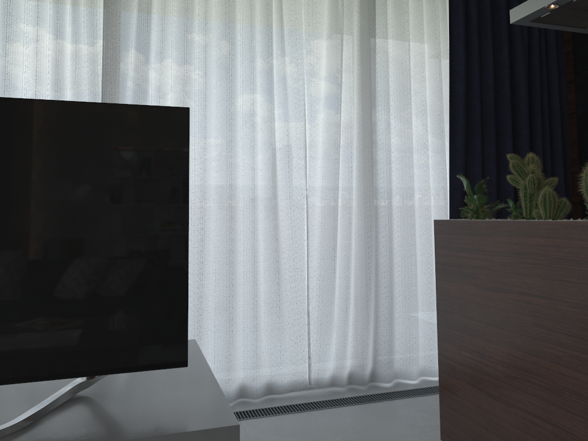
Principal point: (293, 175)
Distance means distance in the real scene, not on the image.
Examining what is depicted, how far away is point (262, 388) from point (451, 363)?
3.53ft

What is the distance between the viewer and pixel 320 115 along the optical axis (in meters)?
3.00

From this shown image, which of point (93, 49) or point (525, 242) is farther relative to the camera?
point (93, 49)

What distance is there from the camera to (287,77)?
116 inches

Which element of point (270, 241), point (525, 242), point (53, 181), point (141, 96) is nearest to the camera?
point (53, 181)

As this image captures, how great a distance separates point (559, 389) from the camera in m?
1.62

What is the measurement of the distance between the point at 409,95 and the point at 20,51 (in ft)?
7.09

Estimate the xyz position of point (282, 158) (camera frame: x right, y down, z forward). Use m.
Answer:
(-0.06, -0.10, 2.88)

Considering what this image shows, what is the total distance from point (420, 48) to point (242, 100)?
1.20 m

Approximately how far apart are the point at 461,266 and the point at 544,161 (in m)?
1.67

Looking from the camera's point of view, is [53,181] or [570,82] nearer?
[53,181]

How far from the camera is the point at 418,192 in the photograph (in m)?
3.16

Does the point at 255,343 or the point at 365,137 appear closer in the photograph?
the point at 255,343

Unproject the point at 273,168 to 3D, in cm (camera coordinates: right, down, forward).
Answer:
(-11, -4, 280)

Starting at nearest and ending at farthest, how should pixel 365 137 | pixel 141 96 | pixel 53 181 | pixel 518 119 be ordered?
pixel 53 181 < pixel 141 96 < pixel 365 137 < pixel 518 119

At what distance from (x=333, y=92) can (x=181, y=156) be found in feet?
5.64

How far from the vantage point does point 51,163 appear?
1.29 m

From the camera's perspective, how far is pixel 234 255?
272cm

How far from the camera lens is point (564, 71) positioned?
349 cm

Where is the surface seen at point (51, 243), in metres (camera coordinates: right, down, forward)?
(-0.61, 0.17, 1.28)

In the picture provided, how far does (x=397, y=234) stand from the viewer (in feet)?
10.2

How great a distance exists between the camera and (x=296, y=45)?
2.94 meters

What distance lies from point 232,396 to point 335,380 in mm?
594
